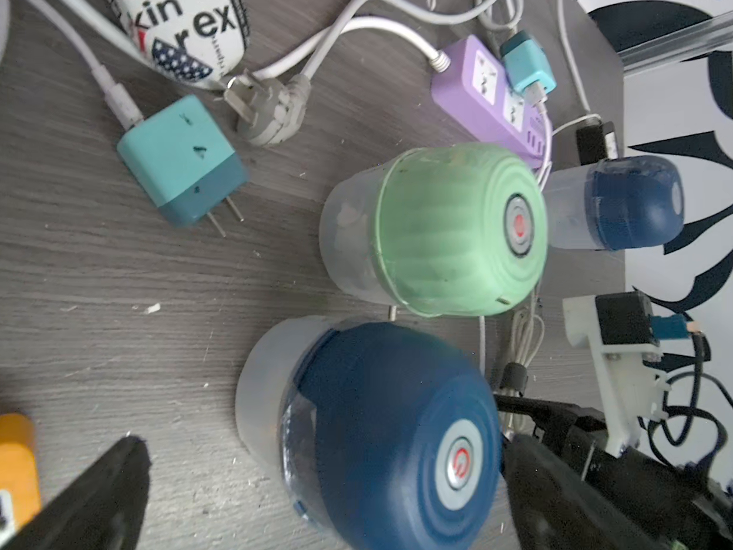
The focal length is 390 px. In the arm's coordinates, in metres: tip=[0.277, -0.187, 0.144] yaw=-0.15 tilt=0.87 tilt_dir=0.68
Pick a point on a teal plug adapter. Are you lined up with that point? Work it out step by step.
Teal plug adapter: pixel (180, 161)
Where the gripper would land if it went straight down: (159, 376)
Gap right in the picture ≈ -0.004 m
Gap up in the picture ≈ 0.092 m
Picture right, in the arm's axes = (cos(yaw), sin(yaw)) = (cos(-0.15), sin(-0.15)) = (0.989, -0.149)
Picture up, in the arm's axes = (-sin(yaw), cos(yaw)) = (0.149, 0.989)
Move = gap right × picture right + gap up × picture up = -0.004 × (0.989, -0.149) + 0.092 × (0.149, 0.989) = (0.010, 0.092) m
New position = tip + move = (0.277, -0.187) + (0.010, 0.092) = (0.287, -0.095) m
Length of the move = √(0.010² + 0.092²) = 0.093 m
Lined up (within 0.02 m)? 0.093 ≥ 0.02, so no
